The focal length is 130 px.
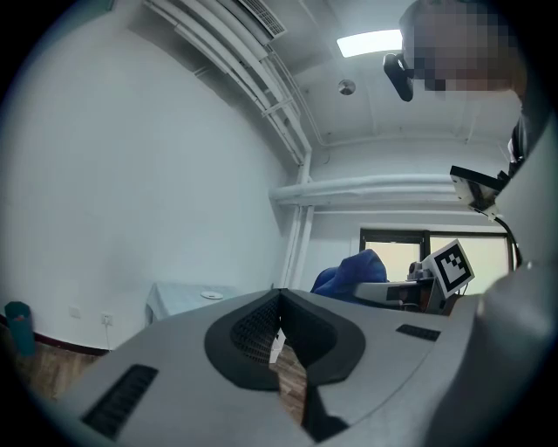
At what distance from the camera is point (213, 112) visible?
104.5 centimetres

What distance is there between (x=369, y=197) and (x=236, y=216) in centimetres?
145.3

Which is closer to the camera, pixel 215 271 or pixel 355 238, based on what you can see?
pixel 215 271

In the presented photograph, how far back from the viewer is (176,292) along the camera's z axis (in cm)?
72.8

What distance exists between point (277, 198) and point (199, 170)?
1082 millimetres

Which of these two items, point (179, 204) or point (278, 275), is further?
point (278, 275)

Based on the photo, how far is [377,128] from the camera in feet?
4.951

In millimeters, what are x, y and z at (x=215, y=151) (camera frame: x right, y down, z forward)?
(-625, -723, 1140)

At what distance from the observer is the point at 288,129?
5.364ft

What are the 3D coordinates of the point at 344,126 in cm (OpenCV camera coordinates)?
(107.2, -158.6, 170.8)

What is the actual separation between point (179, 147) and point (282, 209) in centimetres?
158.3

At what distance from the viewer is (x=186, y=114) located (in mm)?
834

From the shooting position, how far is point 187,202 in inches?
37.80

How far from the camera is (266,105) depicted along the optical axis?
1.223 metres

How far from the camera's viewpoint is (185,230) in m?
0.954

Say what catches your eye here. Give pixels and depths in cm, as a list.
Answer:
- table [174, 300]: 60.5 cm
- plate [212, 295]: 90.3 cm
- cloth [353, 272]: 18.4 cm

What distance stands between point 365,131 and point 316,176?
1182mm

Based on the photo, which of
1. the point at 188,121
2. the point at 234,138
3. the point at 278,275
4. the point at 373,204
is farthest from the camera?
the point at 278,275
